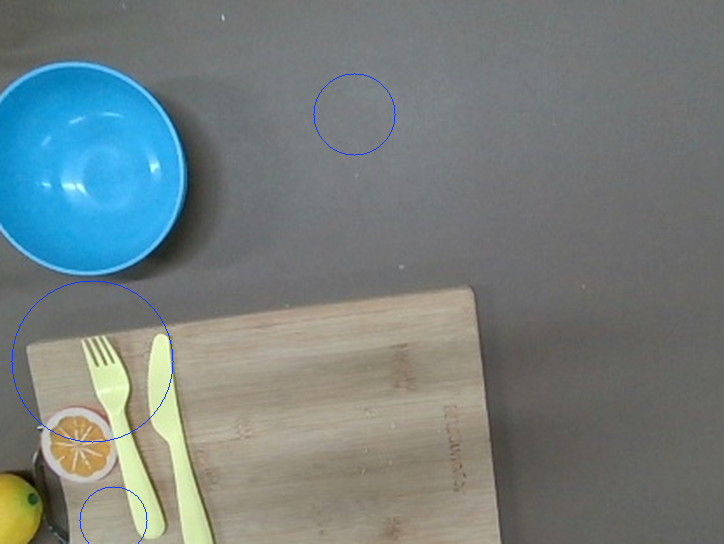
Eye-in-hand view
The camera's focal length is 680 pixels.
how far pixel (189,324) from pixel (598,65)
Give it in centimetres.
34.5 cm
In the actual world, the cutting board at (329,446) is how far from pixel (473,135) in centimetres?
24.9 cm
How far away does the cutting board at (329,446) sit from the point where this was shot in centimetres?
49.7 cm
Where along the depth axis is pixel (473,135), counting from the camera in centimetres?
48.9 cm
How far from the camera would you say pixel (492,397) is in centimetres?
50.1 cm
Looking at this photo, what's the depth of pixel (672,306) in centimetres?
49.1 cm
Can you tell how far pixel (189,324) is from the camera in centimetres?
49.7 cm
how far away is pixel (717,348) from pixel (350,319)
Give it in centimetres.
27.4 cm
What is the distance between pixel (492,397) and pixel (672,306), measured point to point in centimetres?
14.9 cm
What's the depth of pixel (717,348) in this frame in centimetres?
49.1 cm
